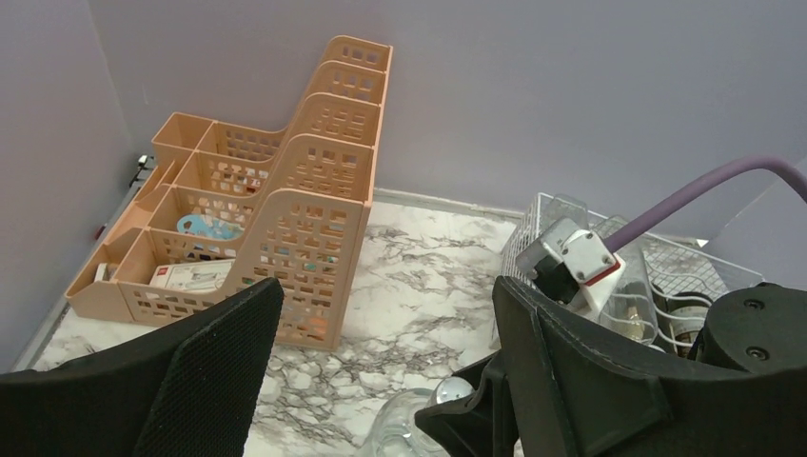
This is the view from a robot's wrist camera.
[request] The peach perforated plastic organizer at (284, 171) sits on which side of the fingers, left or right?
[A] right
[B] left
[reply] [B] left
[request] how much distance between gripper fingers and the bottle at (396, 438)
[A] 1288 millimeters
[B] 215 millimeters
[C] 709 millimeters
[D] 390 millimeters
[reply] [D] 390 millimeters
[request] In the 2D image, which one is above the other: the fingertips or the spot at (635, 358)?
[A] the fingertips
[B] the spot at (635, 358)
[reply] [A] the fingertips
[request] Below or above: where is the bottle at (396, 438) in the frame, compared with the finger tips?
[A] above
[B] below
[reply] [B] below
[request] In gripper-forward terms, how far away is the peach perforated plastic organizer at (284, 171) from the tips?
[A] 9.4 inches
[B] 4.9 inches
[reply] [A] 9.4 inches
